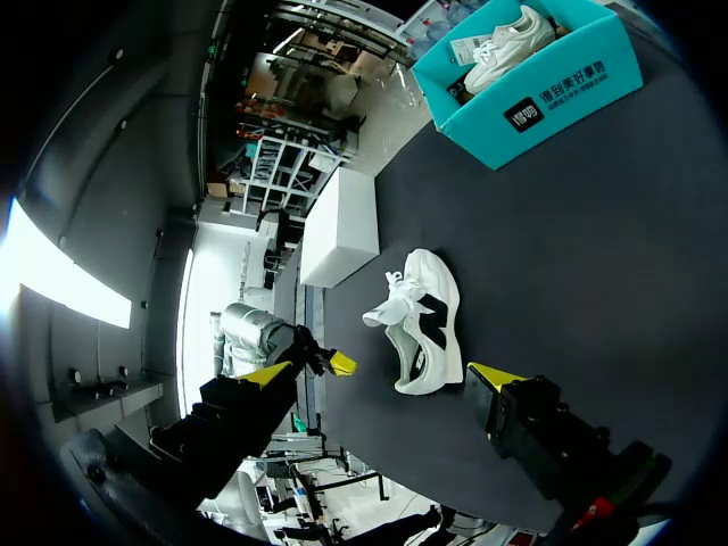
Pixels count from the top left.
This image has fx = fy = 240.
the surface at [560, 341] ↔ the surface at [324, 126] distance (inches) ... 150.9
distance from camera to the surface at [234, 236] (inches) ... 165.2
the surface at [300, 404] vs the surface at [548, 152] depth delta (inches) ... 40.8
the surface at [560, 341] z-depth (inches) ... 10.4
